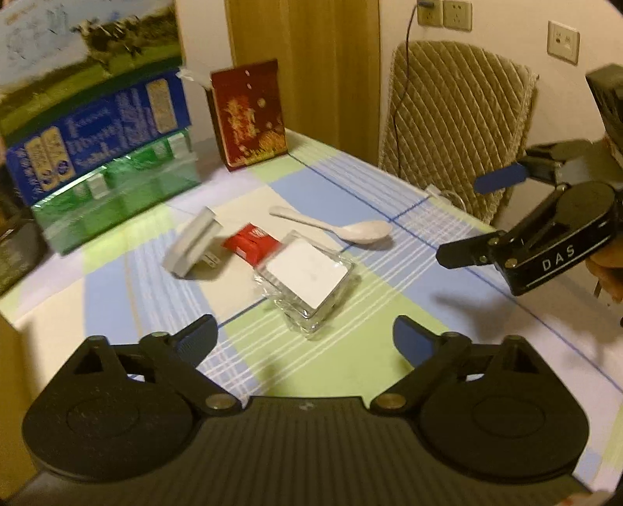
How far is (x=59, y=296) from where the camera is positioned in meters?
0.275

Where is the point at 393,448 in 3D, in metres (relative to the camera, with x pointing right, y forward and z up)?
(0.017, 0.045, -0.039)

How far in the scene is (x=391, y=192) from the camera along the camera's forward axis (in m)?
0.380

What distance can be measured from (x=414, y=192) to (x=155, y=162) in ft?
1.207

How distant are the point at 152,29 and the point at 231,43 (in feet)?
0.995

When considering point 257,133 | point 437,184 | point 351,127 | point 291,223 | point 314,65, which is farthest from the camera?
point 351,127

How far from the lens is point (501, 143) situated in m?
0.559

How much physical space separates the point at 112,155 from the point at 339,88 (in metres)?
0.655

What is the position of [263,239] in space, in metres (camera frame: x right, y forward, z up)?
(-0.044, 0.299, 0.009)

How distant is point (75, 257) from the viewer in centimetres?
32.8

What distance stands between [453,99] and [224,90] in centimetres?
58.9

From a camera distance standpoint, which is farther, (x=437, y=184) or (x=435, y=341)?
(x=437, y=184)

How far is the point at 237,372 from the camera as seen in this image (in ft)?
0.697

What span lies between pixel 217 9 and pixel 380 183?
548 mm

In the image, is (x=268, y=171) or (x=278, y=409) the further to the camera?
(x=268, y=171)

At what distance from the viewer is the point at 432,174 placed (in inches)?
30.53

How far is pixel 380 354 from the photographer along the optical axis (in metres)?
0.216

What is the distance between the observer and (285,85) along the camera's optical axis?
0.643 m

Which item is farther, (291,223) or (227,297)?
(291,223)

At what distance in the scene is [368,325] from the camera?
9.30 inches

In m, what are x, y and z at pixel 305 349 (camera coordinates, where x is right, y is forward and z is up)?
(-0.001, 0.225, -0.083)

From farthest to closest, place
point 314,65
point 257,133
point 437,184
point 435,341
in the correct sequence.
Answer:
point 437,184 → point 314,65 → point 257,133 → point 435,341

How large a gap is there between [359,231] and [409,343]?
0.625 feet
